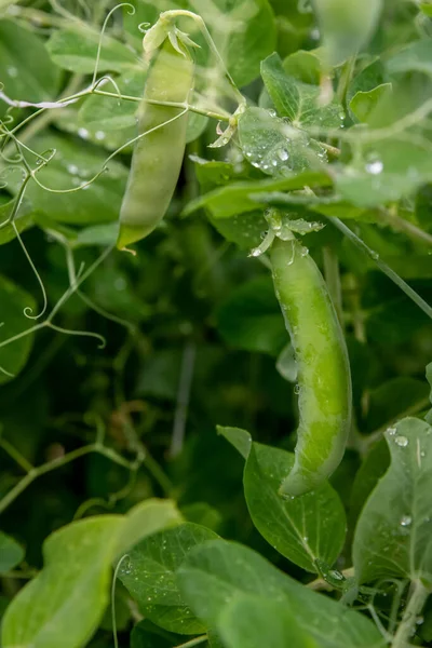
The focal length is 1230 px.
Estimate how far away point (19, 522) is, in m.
0.566
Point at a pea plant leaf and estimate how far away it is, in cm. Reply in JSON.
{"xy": [247, 189], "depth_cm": 30.8}
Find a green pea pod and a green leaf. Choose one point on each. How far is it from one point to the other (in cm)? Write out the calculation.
Green pea pod: pixel (313, 366), depth ≈ 34.8 cm
Green leaf: pixel (272, 585), depth ≈ 30.4 cm
Offset in the image plane ≈ 5.4 cm
Depth offset = 34.8 − 30.4 = 4.4 cm
Distance = √(offset in the image plane² + depth offset²) = √(5.4² + 4.4²) = 7.0 cm
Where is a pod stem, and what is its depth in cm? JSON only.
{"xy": [208, 42], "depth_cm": 37.8}
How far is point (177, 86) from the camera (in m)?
0.369
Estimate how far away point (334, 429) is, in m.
0.348
